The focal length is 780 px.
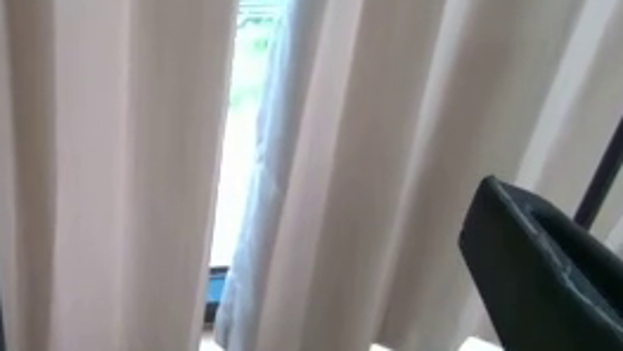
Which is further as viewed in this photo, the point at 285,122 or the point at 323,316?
the point at 323,316

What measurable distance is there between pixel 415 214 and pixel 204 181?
0.401 m

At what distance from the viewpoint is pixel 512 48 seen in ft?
3.765

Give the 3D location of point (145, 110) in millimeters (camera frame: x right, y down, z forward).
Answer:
(-225, -90, 1046)

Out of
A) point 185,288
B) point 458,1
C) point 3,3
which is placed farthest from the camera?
point 185,288

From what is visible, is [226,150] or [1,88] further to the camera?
[226,150]

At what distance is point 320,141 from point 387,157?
0.340ft

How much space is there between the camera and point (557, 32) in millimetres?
1116

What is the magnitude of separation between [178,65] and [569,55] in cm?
51.2

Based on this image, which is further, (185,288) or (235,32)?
(185,288)

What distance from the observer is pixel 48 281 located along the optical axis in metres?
1.104

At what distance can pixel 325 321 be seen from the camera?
139.1cm

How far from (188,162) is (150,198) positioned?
9.5cm

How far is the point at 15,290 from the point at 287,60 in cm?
54.8

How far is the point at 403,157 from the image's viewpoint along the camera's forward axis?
1.156 m

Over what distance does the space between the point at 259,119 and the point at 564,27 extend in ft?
1.318

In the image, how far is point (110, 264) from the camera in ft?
3.898

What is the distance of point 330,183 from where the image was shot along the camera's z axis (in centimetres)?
120.9

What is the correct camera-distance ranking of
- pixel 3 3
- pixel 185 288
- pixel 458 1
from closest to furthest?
1. pixel 3 3
2. pixel 458 1
3. pixel 185 288

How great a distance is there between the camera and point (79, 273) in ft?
3.724

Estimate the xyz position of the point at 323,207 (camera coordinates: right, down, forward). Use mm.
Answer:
(14, 50, 1236)

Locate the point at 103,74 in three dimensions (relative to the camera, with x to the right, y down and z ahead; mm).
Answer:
(-266, -131, 978)

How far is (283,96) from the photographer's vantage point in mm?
1043
